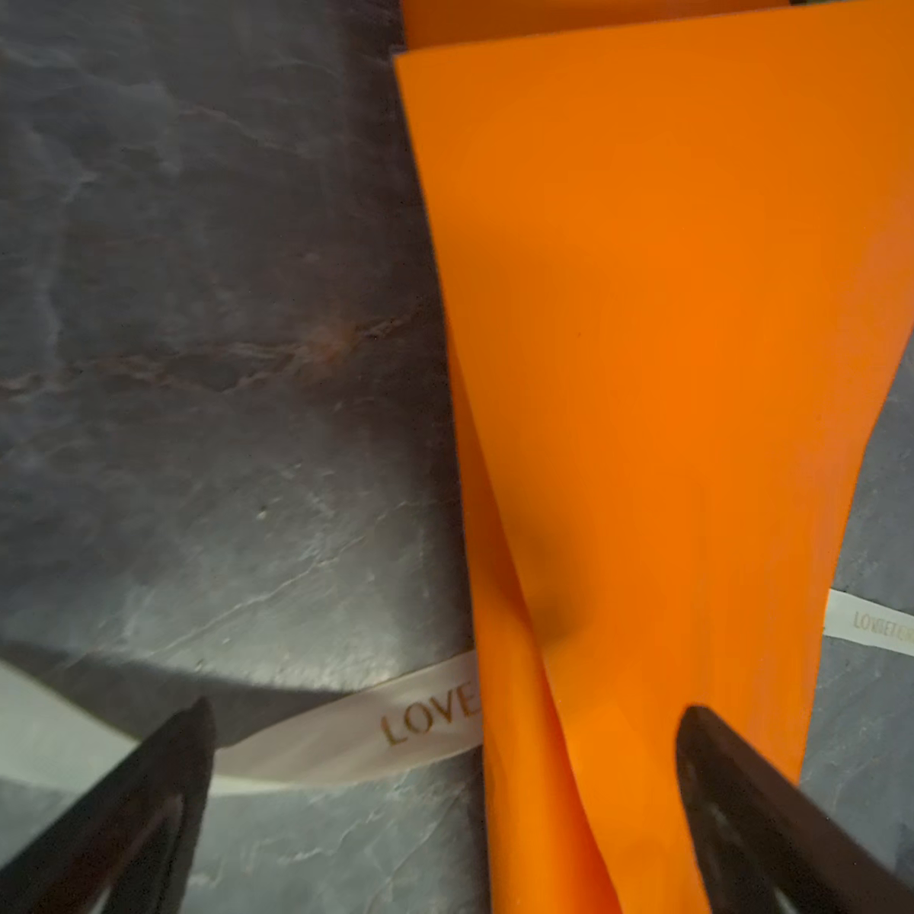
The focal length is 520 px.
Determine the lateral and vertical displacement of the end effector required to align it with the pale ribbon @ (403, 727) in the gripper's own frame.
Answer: You'd move 0.8 cm left and 6.2 cm down.
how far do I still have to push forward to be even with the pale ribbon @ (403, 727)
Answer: It's 5.0 cm.
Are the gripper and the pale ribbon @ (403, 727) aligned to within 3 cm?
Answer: no
